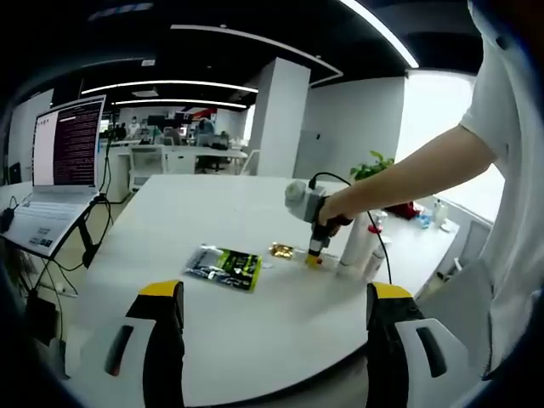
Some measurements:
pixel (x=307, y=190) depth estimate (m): 0.4
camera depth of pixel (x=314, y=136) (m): 3.6
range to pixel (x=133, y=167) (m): 1.5
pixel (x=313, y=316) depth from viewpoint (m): 0.3
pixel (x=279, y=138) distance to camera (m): 3.0
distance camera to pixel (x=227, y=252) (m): 0.4
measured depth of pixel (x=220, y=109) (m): 5.0
